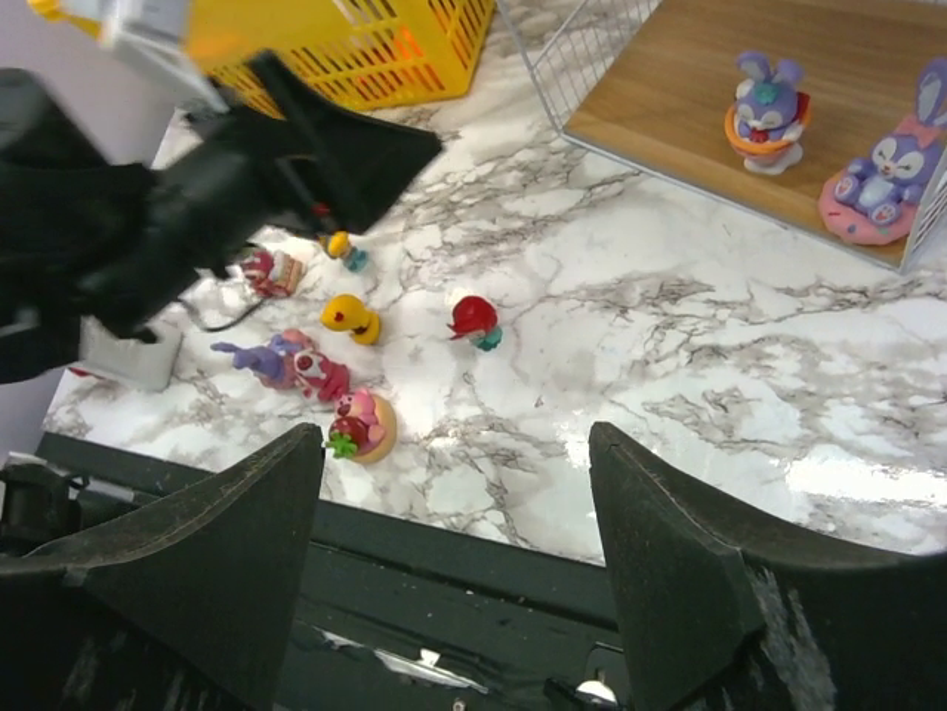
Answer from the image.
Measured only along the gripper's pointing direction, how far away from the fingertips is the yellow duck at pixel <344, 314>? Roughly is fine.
That'd be 11 inches.
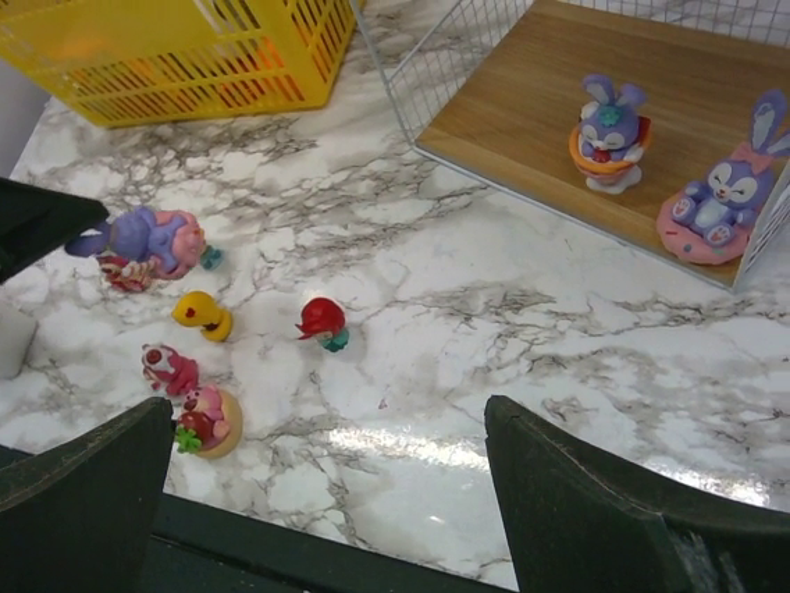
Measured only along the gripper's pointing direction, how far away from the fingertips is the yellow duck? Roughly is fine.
That'd be 10 inches.
